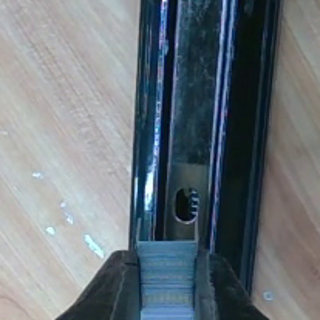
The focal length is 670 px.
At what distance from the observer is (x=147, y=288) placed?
0.146m

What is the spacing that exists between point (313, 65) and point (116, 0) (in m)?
0.052

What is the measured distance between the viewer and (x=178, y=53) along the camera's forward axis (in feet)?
0.477

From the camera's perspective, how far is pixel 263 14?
0.153 metres

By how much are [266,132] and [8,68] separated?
7.2cm

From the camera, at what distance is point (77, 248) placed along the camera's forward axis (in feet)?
0.655

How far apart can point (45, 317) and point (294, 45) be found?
11.5 cm

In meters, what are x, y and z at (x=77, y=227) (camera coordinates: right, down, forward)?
(-0.024, 0.020, 0.197)

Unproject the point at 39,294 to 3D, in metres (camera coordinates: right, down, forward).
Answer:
(-0.038, 0.043, 0.209)

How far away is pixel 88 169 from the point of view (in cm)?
18.9

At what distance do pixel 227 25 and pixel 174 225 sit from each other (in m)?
0.047

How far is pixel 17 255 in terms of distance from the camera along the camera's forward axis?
204mm

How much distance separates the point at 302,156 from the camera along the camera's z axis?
0.580ft

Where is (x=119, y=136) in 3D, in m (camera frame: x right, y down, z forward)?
(-0.011, -0.006, 0.184)

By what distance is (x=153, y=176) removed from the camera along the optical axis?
0.506 feet

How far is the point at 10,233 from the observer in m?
0.202
